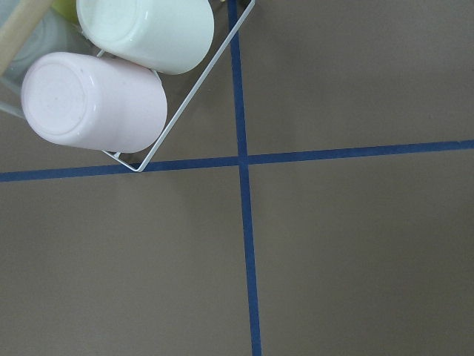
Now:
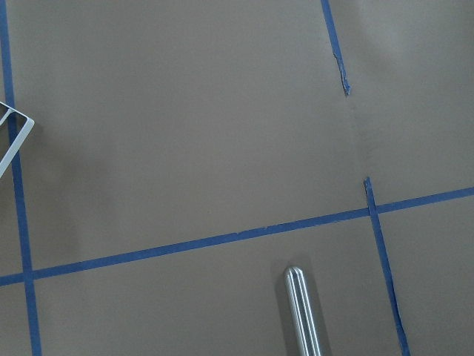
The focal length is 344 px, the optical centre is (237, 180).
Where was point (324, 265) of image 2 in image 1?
out of view
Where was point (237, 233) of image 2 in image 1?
[459, 141]
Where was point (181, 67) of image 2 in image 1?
out of view
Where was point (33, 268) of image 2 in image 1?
[248, 153]
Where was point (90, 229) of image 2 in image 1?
[307, 120]
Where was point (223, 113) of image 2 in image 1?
[454, 10]
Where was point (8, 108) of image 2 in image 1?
out of view
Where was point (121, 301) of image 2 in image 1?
[334, 196]
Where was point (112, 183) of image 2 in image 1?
[331, 74]
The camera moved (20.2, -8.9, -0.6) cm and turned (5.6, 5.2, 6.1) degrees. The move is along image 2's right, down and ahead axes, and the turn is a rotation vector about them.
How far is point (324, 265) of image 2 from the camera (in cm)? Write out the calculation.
Match in image 1: out of view, so can't triangulate
Depth ≈ 40.3 cm
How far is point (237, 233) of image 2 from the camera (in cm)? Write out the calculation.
Match in image 1: (459, 141)
Lens distortion: small
Without the rotation = (459, 141) rotated by (-5.6, -5.2, -6.1) degrees = (412, 156)
Disparity in x = 412 − 237 = 175 px
Pixels from centre = 412 − 237 = 175 px
Depth = (focal length × move right − pixels from centre × move ahead) ÷ disparity = (344 × 20.2 − 175 × (-0.6)) ÷ 175 = (6948.8 − (-105)) ÷ 175 = 7053.8 ÷ 175 = 40.3 cm
